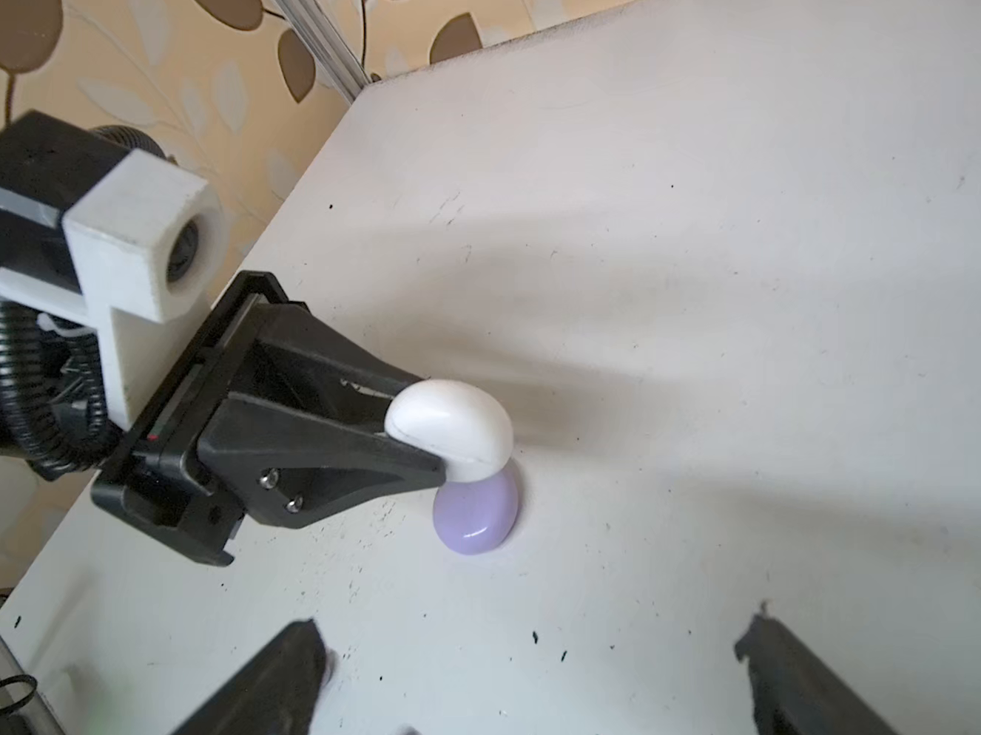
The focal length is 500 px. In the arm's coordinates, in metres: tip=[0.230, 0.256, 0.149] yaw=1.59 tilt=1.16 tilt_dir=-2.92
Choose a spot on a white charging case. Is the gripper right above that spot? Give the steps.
White charging case: at (448, 420)
Where the gripper would land: (678, 709)
Gap right in the image ≈ -0.045 m
Gap up in the image ≈ 0.077 m
Image right, in the arm's axes = (cos(yaw), sin(yaw)) = (cos(1.59), sin(1.59)) = (-0.019, 1.000)
Image up, in the arm's axes = (-sin(yaw), cos(yaw)) = (-1.000, -0.019)
Move = gap right · image right + gap up · image up = -0.045 · (-0.019, 1.000) + 0.077 · (-1.000, -0.019) = (-0.076, -0.046) m
Goal = tip + move = (0.230, 0.256) + (-0.076, -0.046) = (0.154, 0.210) m
Distance to move = √((-0.076)² + (-0.046)²) = 0.089 m
Lined up (within 0.02 m)? 0.089 ≥ 0.02, so no
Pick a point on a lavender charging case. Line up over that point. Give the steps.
Lavender charging case: at (473, 513)
Where the gripper would land: (678, 709)
Gap right in the image ≈ -0.085 m
Gap up in the image ≈ 0.083 m
Image right, in the arm's axes = (cos(yaw), sin(yaw)) = (cos(1.59), sin(1.59)) = (-0.019, 1.000)
Image up, in the arm's axes = (-sin(yaw), cos(yaw)) = (-1.000, -0.019)
Move = gap right · image right + gap up · image up = -0.085 · (-0.019, 1.000) + 0.083 · (-1.000, -0.019) = (-0.081, -0.087) m
Goal = tip + move = (0.230, 0.256) + (-0.081, -0.087) = (0.149, 0.169) m
Distance to move = √((-0.081)² + (-0.087)²) = 0.119 m
Lined up already (within 0.02 m)? 0.119 ≥ 0.02, so no
